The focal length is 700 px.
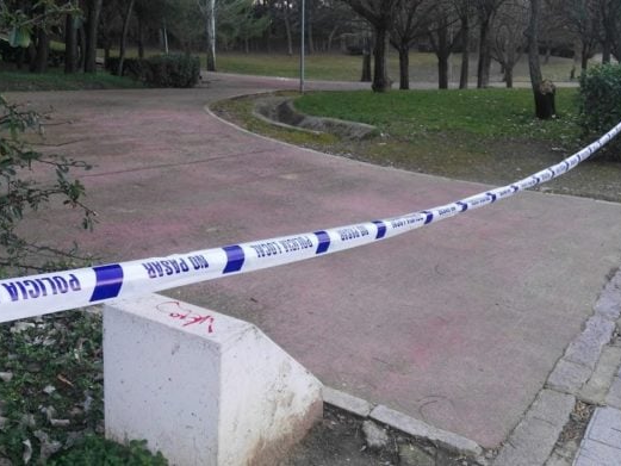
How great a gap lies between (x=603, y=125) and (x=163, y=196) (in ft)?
20.6

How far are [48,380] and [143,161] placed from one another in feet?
20.2

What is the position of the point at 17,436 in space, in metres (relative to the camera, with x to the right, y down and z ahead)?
(-1.18, 0.82, 2.77)

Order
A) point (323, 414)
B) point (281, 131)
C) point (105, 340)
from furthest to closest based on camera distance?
point (281, 131) → point (323, 414) → point (105, 340)

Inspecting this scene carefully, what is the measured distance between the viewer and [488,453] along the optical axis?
3111 mm

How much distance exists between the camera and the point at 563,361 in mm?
4025

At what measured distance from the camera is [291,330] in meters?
4.26

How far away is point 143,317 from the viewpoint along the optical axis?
2.66m

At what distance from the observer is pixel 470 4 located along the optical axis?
24033 millimetres

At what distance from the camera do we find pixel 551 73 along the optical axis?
52.6 m

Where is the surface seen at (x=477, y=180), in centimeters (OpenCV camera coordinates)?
(207, -65, 878)

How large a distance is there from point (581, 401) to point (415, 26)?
23.1 meters

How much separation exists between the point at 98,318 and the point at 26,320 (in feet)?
1.28

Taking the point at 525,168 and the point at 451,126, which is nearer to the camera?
the point at 525,168

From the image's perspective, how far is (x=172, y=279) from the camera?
2.64m

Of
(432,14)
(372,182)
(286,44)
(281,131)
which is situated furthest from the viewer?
(286,44)

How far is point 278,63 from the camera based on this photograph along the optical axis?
171 feet

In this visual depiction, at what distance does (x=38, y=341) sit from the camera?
3712 millimetres

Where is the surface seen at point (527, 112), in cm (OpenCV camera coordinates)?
(420, -233, 1371)

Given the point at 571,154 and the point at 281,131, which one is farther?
the point at 281,131

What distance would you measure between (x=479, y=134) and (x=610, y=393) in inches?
330

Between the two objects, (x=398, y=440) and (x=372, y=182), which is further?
(x=372, y=182)

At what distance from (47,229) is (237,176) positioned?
290 centimetres
